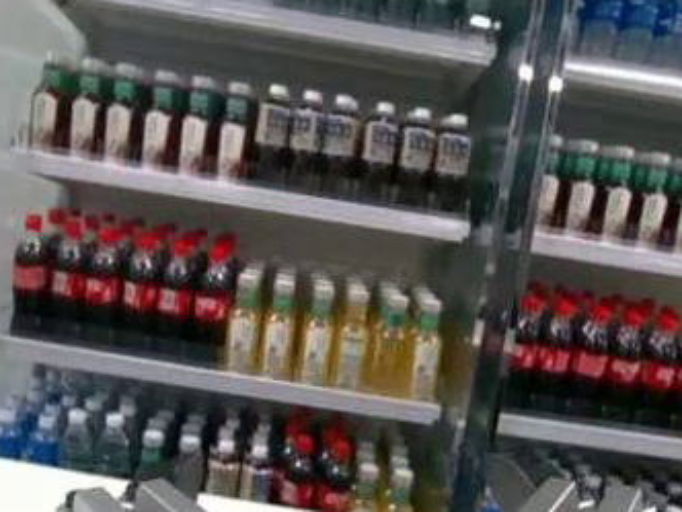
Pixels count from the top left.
Query: Of pixel (58, 72) and pixel (70, 25), which is a longer way from the camera?
Result: pixel (70, 25)
Query: how far away is pixel (192, 436) from the camera in this shot
I need it in feet.
Result: ~4.3 feet
Query: What's the distance from my viewpoint to pixel (42, 95)? I need it in feet.
Result: ~4.2 feet
